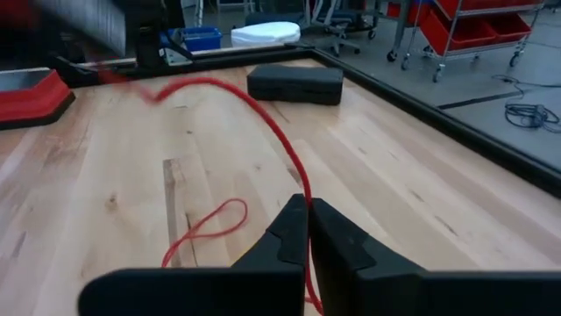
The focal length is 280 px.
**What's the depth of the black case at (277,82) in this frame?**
46.4 cm or so.

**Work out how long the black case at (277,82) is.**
Somewhere around 15.6 cm.

